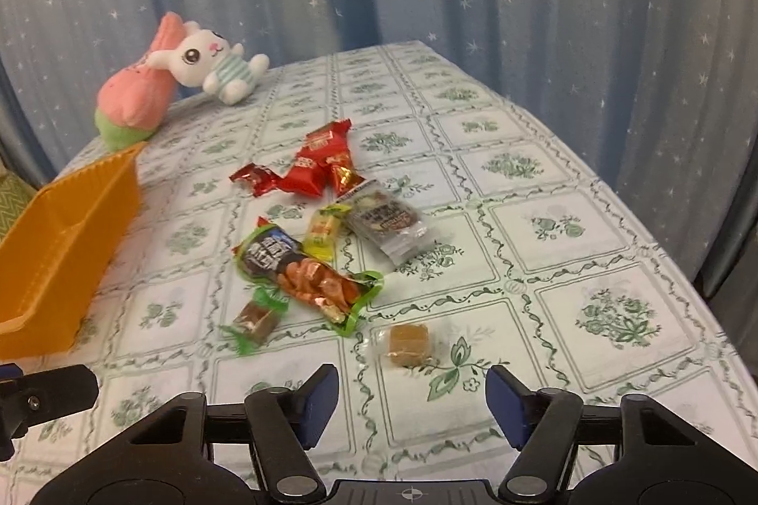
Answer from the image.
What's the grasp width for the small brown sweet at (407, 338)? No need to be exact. around 2 cm
